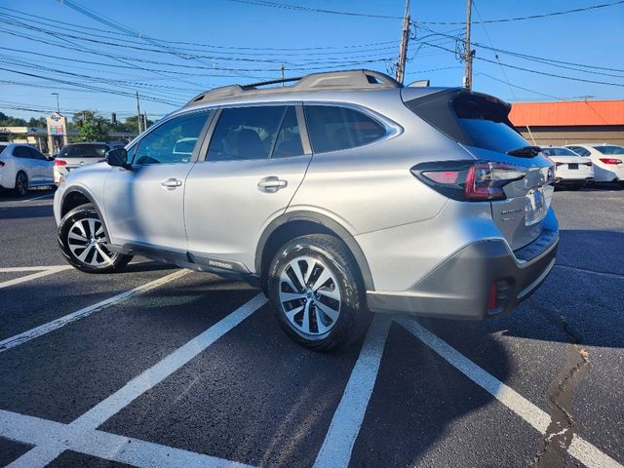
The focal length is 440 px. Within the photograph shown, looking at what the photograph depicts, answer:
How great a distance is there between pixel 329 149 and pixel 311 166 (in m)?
0.17

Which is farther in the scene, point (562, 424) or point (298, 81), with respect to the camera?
point (298, 81)

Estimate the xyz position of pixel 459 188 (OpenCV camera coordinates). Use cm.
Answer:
(83, -26, 250)

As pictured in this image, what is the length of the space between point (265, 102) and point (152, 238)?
1669 millimetres

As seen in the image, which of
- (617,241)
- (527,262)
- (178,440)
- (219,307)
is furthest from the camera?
(617,241)

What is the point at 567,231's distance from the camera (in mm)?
7742

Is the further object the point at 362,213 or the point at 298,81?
the point at 298,81

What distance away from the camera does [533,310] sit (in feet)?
13.1

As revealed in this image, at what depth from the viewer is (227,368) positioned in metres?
2.95

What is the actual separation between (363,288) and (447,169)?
35.6 inches

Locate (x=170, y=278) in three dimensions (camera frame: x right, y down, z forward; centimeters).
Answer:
(-158, 49, 494)

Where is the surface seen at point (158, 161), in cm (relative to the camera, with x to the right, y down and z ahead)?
(-145, -69, 420)

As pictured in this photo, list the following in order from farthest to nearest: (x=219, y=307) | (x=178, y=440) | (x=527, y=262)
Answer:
1. (x=219, y=307)
2. (x=527, y=262)
3. (x=178, y=440)

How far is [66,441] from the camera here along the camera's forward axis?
2.21m

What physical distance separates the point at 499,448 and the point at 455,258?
0.97m

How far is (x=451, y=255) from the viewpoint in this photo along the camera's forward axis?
249 centimetres

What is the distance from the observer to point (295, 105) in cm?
332

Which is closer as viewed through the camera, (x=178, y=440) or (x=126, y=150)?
(x=178, y=440)

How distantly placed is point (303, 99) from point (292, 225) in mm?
944

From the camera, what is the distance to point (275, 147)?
335 centimetres

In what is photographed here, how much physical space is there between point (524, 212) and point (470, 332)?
1.17 m

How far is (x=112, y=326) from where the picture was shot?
3611mm

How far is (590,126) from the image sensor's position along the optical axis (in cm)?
3503
